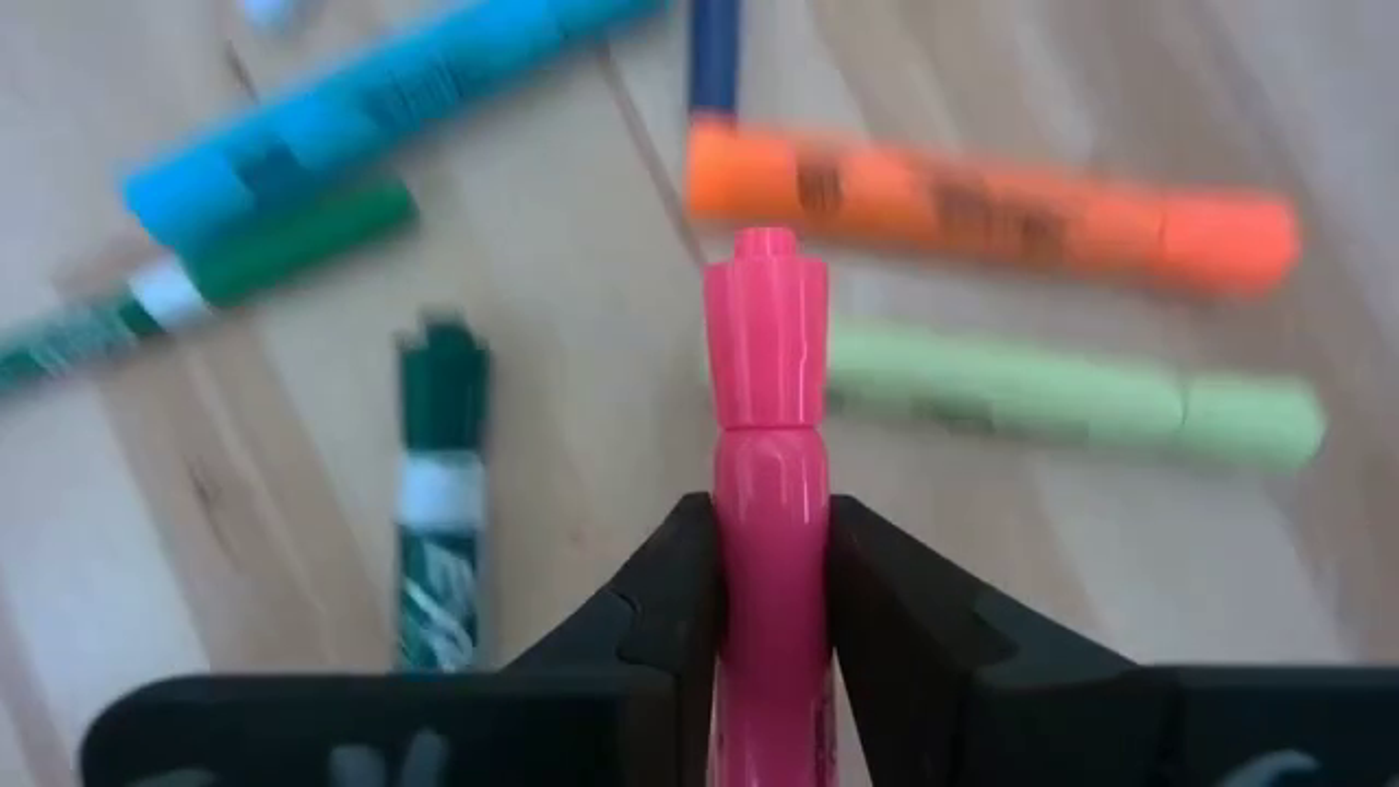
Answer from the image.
Query: Let me know whether the orange marker seen at (x=986, y=215) exceeds 0.86cm in width. Answer yes or no.
Result: Yes.
Query: How long do you think the orange marker seen at (x=986, y=215) is? Reply in plain English.
Result: In real life, the orange marker seen at (x=986, y=215) is about 12.0cm long.
Query: Any idea how far the orange marker seen at (x=986, y=215) is from the dark green marker seen at (x=440, y=514)? Reply in plain English.
Result: The distance separating the orange marker seen at (x=986, y=215) and the dark green marker seen at (x=440, y=514) is roughly 12.0cm.
Query: Is the dark green marker seen at (x=440, y=514) farther from the camera than the pink marker seen at (x=763, y=438), or is it the other way around? Reply in plain English.
Result: For the dark green marker seen at (x=440, y=514) versus the pink marker seen at (x=763, y=438), the deeper object is the dark green marker.
Query: Estimate depth: the orange marker seen at (x=986, y=215). Reply in plain English.
Result: The scene depth at the orange marker seen at (x=986, y=215) is 13.7cm.
